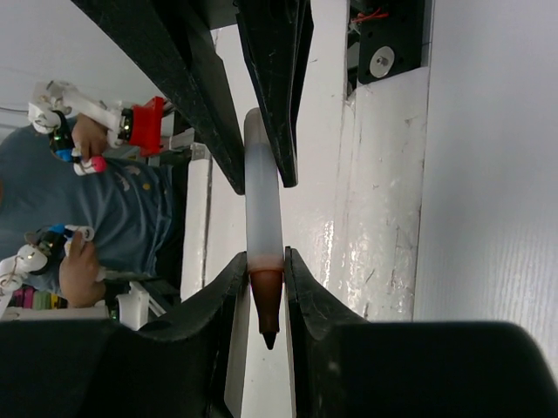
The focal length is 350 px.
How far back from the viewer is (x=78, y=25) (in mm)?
1232

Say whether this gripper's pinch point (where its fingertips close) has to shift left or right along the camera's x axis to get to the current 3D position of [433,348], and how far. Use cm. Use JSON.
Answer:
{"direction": "right", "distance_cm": 2.0}

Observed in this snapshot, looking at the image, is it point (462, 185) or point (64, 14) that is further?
point (64, 14)

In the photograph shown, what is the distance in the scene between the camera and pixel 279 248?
132 millimetres

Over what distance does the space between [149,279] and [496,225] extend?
3.194ft

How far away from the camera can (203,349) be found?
0.178ft

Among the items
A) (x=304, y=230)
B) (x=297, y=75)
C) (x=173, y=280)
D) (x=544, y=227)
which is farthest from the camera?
(x=173, y=280)

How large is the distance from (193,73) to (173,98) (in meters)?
0.01

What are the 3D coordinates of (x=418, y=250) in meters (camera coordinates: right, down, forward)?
(0.122, 0.034, 0.303)

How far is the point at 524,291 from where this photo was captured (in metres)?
0.23

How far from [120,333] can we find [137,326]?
0.92 m

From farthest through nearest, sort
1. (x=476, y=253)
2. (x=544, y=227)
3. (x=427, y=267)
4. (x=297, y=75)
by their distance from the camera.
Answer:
1. (x=427, y=267)
2. (x=476, y=253)
3. (x=544, y=227)
4. (x=297, y=75)

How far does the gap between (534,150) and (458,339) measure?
26.1 cm

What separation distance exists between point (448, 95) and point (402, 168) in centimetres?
7.2

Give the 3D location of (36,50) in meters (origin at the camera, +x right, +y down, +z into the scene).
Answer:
(-0.920, -0.604, 1.281)

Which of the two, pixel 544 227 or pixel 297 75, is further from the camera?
pixel 544 227

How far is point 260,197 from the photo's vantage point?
13.9 centimetres

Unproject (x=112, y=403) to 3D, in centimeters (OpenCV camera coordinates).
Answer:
(-1.6, 1.8, 3.2)

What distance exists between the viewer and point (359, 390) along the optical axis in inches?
1.18

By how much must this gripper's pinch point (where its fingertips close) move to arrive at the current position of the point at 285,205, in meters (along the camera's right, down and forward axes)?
(0.012, -0.027, 0.332)

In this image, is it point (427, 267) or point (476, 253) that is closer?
point (476, 253)

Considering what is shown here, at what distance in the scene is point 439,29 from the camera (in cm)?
29.6

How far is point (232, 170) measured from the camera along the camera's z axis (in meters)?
0.15

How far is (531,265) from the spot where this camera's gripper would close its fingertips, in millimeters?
195

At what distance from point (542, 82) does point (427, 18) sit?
122 millimetres

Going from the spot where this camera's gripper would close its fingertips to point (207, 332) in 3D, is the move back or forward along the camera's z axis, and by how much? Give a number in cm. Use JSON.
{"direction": "back", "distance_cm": 8.3}

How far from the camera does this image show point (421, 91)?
308 mm
